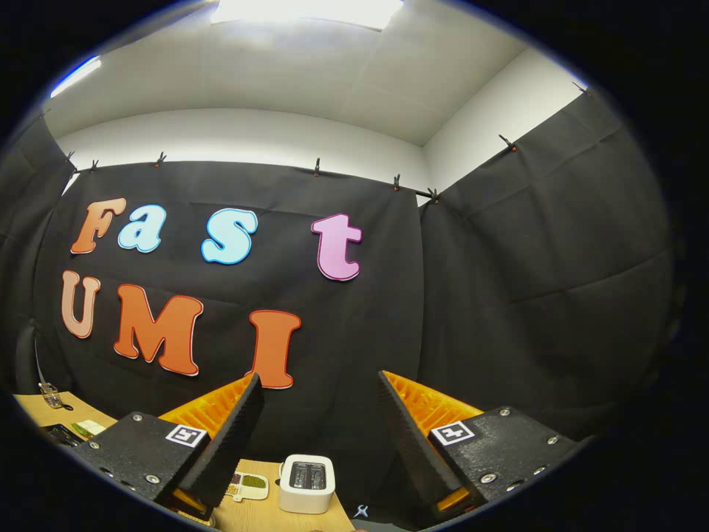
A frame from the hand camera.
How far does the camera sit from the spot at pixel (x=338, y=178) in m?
approx. 0.795 m
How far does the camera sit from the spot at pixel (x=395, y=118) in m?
approx. 1.777 m
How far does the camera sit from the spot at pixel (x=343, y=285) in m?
approx. 0.669 m
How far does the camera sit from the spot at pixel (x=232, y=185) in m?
approx. 0.675 m
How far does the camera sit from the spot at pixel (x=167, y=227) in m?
approx. 0.574 m
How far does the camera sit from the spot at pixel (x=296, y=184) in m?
approx. 0.737 m
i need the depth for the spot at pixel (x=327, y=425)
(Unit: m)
approx. 0.557 m
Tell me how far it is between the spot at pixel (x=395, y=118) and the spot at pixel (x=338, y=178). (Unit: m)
approx. 1.618 m
